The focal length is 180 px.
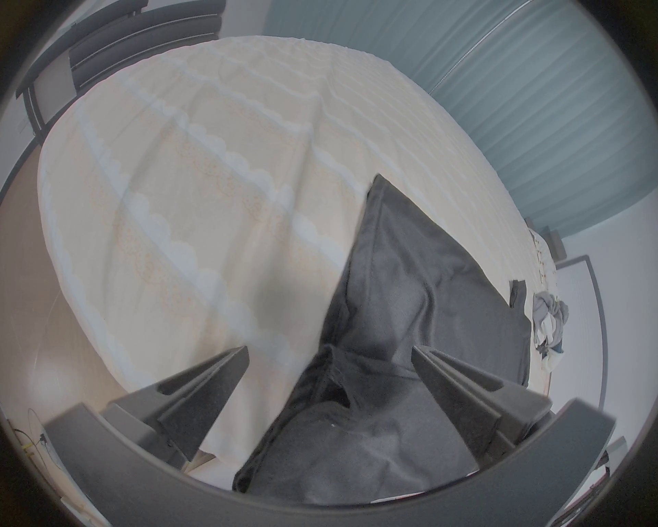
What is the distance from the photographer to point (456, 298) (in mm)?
175

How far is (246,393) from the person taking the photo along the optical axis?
8.5 centimetres

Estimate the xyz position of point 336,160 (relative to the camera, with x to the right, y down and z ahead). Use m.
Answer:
(0.009, -0.105, 0.164)

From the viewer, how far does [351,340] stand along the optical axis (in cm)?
11.2

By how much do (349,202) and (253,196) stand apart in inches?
3.20

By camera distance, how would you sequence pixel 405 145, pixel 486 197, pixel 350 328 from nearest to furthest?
pixel 350 328
pixel 405 145
pixel 486 197

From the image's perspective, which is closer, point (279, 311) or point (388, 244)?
point (279, 311)

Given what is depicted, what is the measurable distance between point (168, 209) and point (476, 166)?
831 mm

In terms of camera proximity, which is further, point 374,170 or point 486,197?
point 486,197

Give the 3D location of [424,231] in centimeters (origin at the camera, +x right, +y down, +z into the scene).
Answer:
(10.4, -3.5, 17.6)

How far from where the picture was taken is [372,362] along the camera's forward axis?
10.8 cm

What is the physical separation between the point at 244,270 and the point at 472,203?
441mm

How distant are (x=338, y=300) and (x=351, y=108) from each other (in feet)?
0.91

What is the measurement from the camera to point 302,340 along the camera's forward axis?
0.352ft

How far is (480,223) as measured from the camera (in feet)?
0.98

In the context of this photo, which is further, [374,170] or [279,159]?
[374,170]

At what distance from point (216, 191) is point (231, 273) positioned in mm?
61

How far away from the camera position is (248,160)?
0.411 feet

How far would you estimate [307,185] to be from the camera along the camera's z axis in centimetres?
14.0

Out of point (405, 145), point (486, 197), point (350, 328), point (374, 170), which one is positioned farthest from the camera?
point (486, 197)

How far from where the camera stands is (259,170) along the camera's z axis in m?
0.13

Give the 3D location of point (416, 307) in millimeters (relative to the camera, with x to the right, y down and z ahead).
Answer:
(75, 37, 140)

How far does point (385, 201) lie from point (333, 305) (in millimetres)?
110
